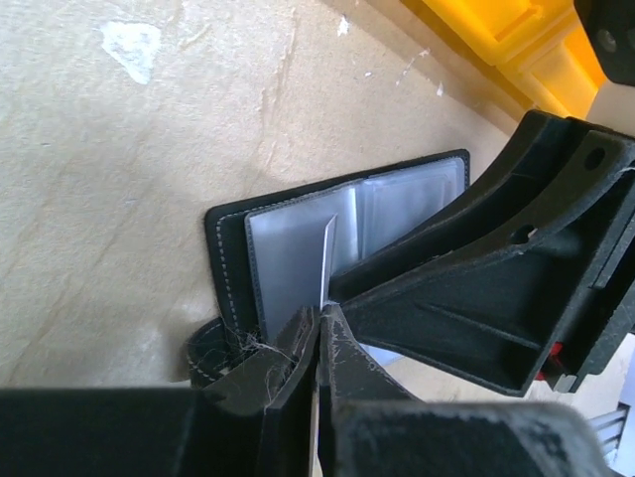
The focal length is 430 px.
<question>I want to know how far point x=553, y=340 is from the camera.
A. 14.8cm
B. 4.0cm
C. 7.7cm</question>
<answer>A. 14.8cm</answer>
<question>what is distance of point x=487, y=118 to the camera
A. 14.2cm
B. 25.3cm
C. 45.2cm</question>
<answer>B. 25.3cm</answer>
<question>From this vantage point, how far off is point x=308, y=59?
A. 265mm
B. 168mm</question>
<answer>B. 168mm</answer>
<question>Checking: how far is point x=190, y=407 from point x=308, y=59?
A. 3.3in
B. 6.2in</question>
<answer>B. 6.2in</answer>
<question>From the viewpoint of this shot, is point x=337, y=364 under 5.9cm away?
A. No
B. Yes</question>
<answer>A. No</answer>
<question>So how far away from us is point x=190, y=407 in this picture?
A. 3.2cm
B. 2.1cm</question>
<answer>A. 3.2cm</answer>
